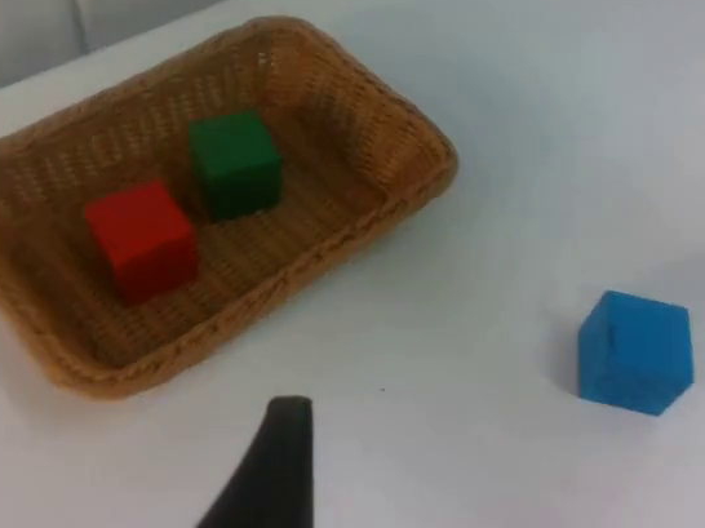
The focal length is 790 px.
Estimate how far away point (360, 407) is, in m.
0.47
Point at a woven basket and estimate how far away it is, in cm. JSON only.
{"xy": [364, 159], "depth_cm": 56.8}
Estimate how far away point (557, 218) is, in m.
0.57
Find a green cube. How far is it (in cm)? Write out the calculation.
Location: (235, 154)
Opposite edges: (228, 115), (247, 213)
Size in the image = √((247 - 228)² + (213 - 115)²) = 100 px
Physical size ≈ 6.6 cm
Distance from the camera = focal length × physical size / size in the image = 790 × 6.6 / 100 = 52.1 cm
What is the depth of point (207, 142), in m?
0.51
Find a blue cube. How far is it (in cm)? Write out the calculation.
Location: (634, 340)
Opposite edges: (624, 407), (649, 300)
Size in the image = √((649 - 624)² + (407 - 300)²) = 110 px
Physical size ≈ 6.6 cm
Distance from the camera = focal length × physical size / size in the image = 790 × 6.6 / 110 = 47.4 cm
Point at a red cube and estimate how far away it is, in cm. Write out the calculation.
Location: (146, 238)
Opposite edges: (124, 190), (170, 289)
Size in the image = √((170 - 124)² + (289 - 190)²) = 109 px
Physical size ≈ 6.7 cm
Distance from the camera = focal length × physical size / size in the image = 790 × 6.7 / 109 = 48.6 cm
